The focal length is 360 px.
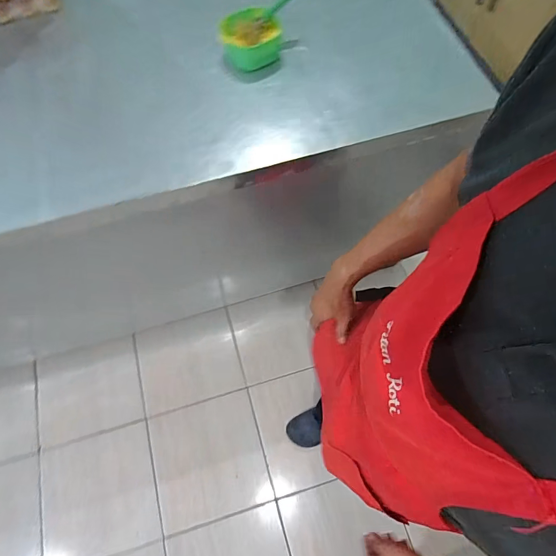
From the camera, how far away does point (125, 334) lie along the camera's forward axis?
54.63 inches

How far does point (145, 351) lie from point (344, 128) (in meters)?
1.099

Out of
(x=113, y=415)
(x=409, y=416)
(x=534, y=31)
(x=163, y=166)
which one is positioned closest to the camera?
(x=409, y=416)

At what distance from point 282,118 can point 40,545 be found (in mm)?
1667

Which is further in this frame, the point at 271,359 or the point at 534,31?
the point at 534,31

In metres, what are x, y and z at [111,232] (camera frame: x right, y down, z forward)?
(-0.361, -0.100, 0.782)

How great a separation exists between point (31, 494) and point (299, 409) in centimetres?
102.5

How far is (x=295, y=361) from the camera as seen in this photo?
4.726ft

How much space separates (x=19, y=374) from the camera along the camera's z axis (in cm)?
138.5

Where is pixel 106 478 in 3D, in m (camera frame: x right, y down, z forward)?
(-0.623, 0.729, 1.304)

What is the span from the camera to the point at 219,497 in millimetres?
1281

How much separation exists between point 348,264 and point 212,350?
98.2 centimetres

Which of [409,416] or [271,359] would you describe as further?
[271,359]

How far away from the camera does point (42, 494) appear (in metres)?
1.310

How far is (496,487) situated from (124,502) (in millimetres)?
1414

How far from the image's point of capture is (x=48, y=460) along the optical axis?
1336 millimetres

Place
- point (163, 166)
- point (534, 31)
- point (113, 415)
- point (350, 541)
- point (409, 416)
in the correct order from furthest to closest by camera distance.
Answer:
point (534, 31) > point (113, 415) > point (350, 541) > point (163, 166) > point (409, 416)

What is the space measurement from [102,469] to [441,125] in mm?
1541

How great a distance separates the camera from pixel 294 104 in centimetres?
81.9

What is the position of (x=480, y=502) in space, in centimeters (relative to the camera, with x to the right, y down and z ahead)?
(14.6, 16.2, 25.9)

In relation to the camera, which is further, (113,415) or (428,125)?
(113,415)

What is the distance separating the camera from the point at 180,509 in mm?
1263

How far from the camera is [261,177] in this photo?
2.607ft
